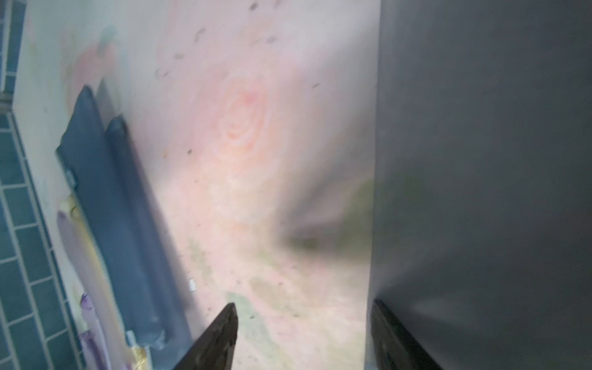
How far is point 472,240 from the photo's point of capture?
7.4cm

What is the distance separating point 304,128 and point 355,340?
0.102 metres

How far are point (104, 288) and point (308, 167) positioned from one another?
328mm

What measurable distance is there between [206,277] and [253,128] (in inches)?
4.69

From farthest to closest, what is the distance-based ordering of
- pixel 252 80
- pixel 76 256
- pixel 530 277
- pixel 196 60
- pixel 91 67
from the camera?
pixel 76 256, pixel 91 67, pixel 196 60, pixel 252 80, pixel 530 277

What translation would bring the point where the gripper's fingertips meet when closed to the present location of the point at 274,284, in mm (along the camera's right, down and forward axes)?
(-15, 3, 33)

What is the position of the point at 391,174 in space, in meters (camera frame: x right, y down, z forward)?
(0.038, -0.006, 0.084)

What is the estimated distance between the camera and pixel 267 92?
0.109m

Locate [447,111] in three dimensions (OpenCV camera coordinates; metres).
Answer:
(0.052, -0.026, 0.072)

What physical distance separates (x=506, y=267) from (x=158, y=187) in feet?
0.746

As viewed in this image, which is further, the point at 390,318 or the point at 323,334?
the point at 323,334

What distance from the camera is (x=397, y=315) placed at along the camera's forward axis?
0.301 ft

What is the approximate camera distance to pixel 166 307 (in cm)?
17.8

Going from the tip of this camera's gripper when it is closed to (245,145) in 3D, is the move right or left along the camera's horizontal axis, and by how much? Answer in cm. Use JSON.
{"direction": "left", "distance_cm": 3.2}

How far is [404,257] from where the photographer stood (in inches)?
3.41

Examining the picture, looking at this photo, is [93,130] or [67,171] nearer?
[93,130]

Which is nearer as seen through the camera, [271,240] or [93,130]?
[271,240]

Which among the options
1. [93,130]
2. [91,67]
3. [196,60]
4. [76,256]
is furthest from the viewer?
[76,256]

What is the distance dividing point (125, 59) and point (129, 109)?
38mm

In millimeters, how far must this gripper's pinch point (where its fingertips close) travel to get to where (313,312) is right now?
26

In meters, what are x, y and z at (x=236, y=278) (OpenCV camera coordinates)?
(-0.043, 0.057, 0.146)

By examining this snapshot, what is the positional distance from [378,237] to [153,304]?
191 mm

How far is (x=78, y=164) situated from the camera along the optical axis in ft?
0.722

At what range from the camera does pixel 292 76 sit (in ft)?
0.329

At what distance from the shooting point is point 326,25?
88mm

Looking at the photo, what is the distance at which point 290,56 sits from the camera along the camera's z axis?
0.325ft

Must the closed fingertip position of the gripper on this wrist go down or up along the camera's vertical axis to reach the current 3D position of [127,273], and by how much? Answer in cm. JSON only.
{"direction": "down", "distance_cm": 2.2}
